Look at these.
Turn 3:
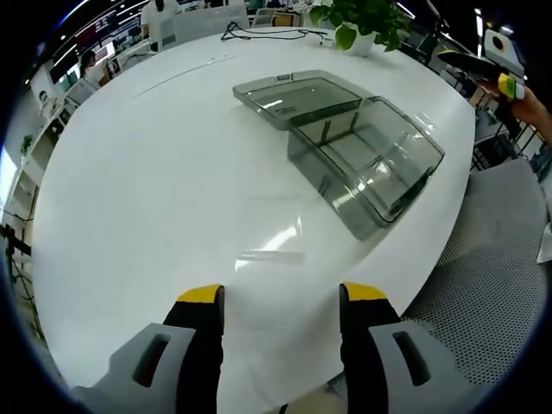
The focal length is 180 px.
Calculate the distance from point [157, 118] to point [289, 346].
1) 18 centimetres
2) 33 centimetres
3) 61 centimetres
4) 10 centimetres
2
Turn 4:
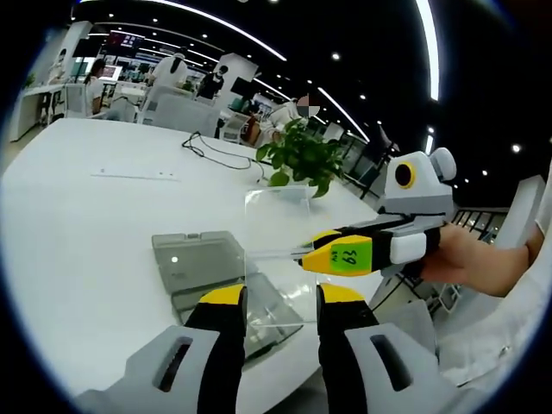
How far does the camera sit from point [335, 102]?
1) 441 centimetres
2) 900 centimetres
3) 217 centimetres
1
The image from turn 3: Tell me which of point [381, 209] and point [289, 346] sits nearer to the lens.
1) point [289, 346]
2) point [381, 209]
1
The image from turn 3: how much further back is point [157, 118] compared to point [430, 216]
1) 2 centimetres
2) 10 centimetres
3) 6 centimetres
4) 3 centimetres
3
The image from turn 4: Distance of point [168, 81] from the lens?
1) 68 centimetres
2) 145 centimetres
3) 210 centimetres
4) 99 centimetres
2
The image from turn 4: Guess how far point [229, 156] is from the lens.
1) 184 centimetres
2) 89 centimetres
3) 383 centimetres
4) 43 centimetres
2
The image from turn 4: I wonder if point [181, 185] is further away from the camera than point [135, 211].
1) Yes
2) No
1
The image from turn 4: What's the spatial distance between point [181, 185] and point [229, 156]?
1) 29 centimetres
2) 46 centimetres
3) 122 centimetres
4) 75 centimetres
2
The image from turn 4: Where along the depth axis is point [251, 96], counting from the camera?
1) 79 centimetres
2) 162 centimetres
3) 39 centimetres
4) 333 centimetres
4
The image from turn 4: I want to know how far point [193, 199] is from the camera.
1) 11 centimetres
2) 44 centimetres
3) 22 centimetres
2
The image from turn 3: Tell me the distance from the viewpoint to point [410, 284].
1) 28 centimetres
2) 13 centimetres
2
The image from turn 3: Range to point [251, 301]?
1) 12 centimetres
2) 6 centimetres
1
